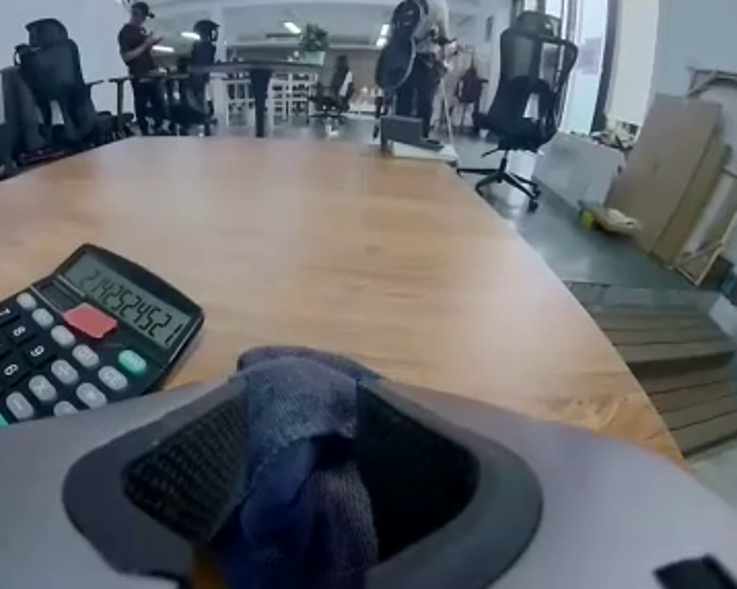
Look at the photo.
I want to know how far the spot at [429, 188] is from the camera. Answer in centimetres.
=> 53.3
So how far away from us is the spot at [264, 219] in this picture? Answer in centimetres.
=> 35.6
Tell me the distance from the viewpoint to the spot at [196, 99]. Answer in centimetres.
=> 196.2
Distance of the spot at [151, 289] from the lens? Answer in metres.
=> 0.163
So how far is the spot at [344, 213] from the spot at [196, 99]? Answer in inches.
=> 99.8
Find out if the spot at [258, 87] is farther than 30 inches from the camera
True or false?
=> True.
